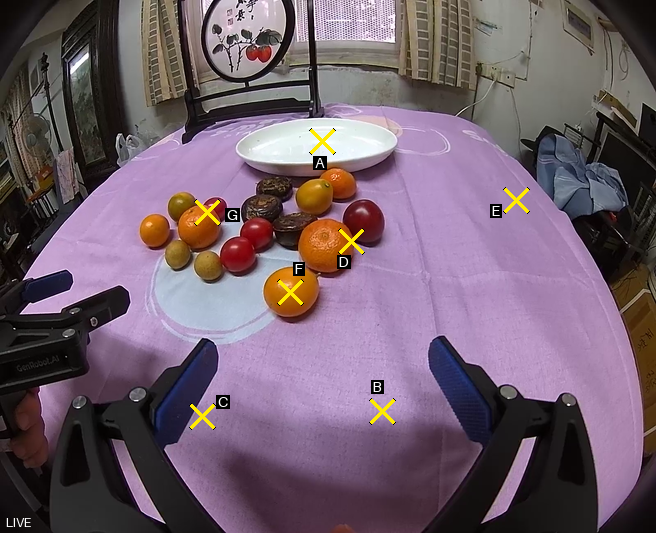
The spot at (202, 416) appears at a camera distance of 128 mm.
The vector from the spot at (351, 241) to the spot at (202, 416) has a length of 170 mm.
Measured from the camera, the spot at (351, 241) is 201 mm away.
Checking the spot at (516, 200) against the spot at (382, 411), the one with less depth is the spot at (382, 411).
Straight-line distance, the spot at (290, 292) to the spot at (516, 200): 346 mm.
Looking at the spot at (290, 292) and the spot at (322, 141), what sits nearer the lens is the spot at (290, 292).
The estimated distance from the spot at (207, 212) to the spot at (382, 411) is 231 mm.
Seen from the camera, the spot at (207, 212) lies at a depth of 230 mm.
